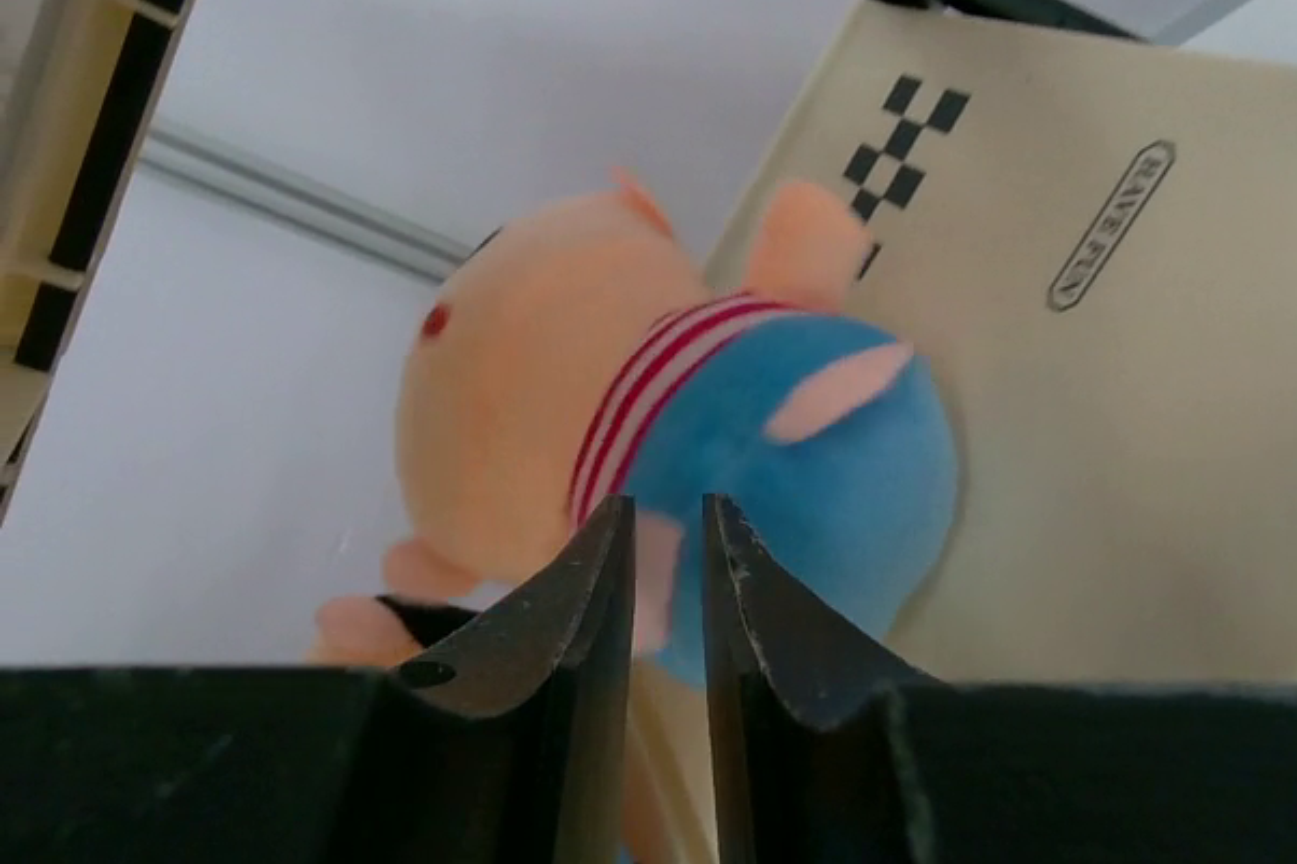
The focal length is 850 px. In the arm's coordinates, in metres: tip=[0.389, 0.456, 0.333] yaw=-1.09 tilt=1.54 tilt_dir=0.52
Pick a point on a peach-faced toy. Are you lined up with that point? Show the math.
Peach-faced toy: at (649, 414)
Going straight down, the gripper lands at: (955, 612)
Error right in the picture ≈ -0.016 m
Error up in the picture ≈ 0.033 m
Picture right, in the arm's axes = (cos(yaw), sin(yaw)) = (cos(-1.09), sin(-1.09)) = (0.462, -0.887)
Picture up, in the arm's axes = (-sin(yaw), cos(yaw)) = (0.887, 0.462)
Move = error right × picture right + error up × picture up = -0.016 × (0.462, -0.887) + 0.033 × (0.887, 0.462) = (0.022, 0.029) m
New position = tip + move = (0.389, 0.456) + (0.022, 0.029) = (0.411, 0.485) m
Distance to move = √(0.022² + 0.029²) = 0.036 m
Lined up (within 0.02 m)? 0.036 ≥ 0.02, so no
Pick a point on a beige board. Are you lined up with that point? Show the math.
Beige board: at (1121, 457)
Going straight down, the gripper lands at: (955, 612)
Error right in the picture ≈ 0.046 m
Error up in the picture ≈ 0.017 m
Picture right, in the arm's axes = (cos(yaw), sin(yaw)) = (cos(-1.09), sin(-1.09)) = (0.462, -0.887)
Picture up, in the arm's axes = (-sin(yaw), cos(yaw)) = (0.887, 0.462)
Move = error right × picture right + error up × picture up = 0.046 × (0.462, -0.887) + 0.017 × (0.887, 0.462) = (0.036, -0.033) m
New position = tip + move = (0.389, 0.456) + (0.036, -0.033) = (0.425, 0.423) m
Distance to move = √(0.036² + (-0.033)²) = 0.049 m
Lined up (within 0.02 m)? 0.049 ≥ 0.02, so no
